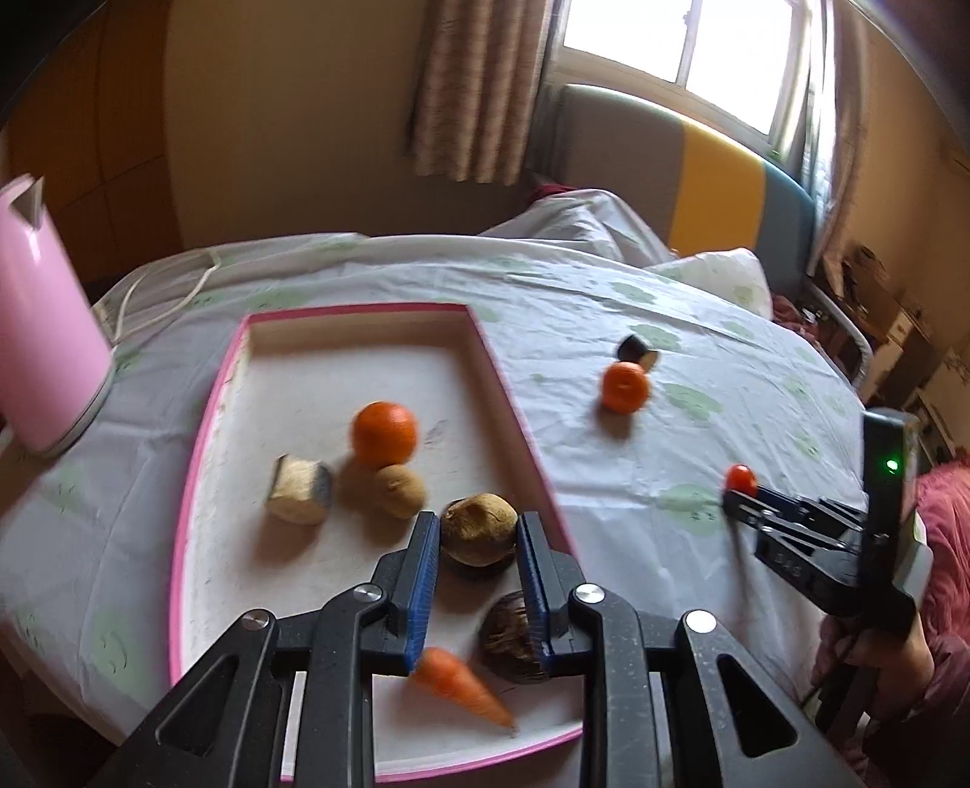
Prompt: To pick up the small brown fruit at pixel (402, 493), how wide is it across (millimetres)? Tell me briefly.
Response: 25 millimetres wide.

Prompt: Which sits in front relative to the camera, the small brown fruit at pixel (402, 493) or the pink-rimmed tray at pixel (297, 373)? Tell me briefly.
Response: Looks like the small brown fruit.

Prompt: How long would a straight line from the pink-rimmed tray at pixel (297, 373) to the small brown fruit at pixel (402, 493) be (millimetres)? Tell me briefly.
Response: Looks like 141 millimetres.

